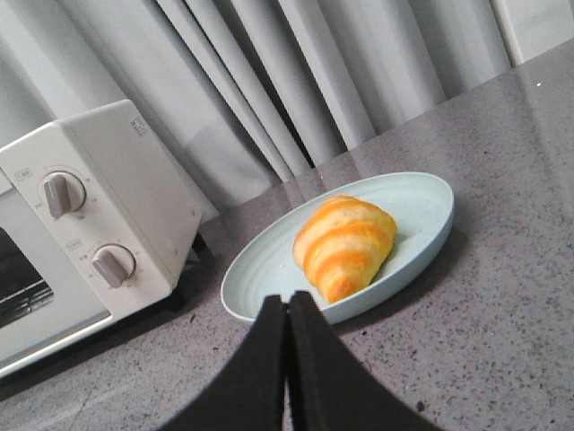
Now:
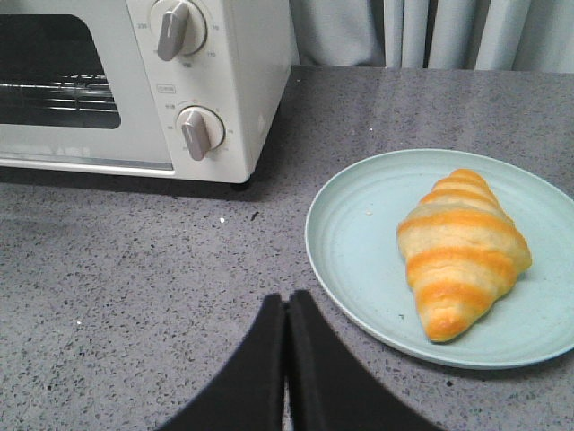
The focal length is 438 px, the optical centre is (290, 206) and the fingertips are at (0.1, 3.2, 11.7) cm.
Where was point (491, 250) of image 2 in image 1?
[349, 221]
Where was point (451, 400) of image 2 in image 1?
[368, 342]
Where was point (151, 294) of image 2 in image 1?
[109, 416]
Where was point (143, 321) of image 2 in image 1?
out of view
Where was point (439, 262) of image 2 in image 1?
[317, 250]
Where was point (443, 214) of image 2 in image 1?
[310, 221]
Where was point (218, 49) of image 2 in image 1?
[97, 194]
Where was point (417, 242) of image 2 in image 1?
[301, 249]
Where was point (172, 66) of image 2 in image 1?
[71, 224]
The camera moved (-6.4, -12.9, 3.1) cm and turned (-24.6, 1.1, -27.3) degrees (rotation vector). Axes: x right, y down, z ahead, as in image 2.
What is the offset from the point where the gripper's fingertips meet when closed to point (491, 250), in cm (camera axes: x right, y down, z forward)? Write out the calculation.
Match in image 1: (349, 221)
Lens distortion: small
Without the rotation = (349, 221) rotated by (24.6, -1.1, 27.3) degrees = (376, 58)
Parallax in y = 58 − 250 = -192 px
Pixels from centre = 58 − 206 = -148 px
Depth = (focal length × move down − pixels from centre × move ahead) / parallax = (438 × (-12.9) − (-148) × 3.1) / (-192) = (-5650.2 − (-458.8)) / (-192) = -5191.4 / (-192) = 27.0 cm
Right of the camera = (x − centre x) × depth / focal length = (491 − 290) × 27.0 / 438 = 12.4 cm
Down from the camera = (y − centre y) × depth / focal length = (250 − 206) × 27.0 / 438 = 2.7 cm
Offset = (right, down, depth) − fingertips = (12.4, 2.7, 27.0) − (0.1, 3.2, 11.7) = (12.3, -0.5, 15.3) cm
Between the fingers? no
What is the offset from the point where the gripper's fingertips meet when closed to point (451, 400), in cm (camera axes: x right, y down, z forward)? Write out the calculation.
Match in image 1: (368, 342)
Lens distortion: small
Without the rotation = (368, 342) rotated by (24.6, -1.1, 27.3) degrees = (332, 174)
Parallax in y = 174 − 400 = -226 px
Pixels from centre = 174 − 206 = -32 px
Depth = (focal length × move down − pixels from centre × move ahead) / parallax = (438 × (-12.9) − (-32) × 3.1) / (-226) = (-5650.2 − (-99.2)) / (-226) = -5551 / (-226) = 24.6 cm
Right of the camera ≈ 8.9 cm
Down from the camera ≈ 10.8 cm
Offset = (right, down, depth) − fingertips = (8.9, 10.8, 24.6) − (0.1, 3.2, 11.7) = (8.8, 7.6, 12.9) cm
Between the fingers? no
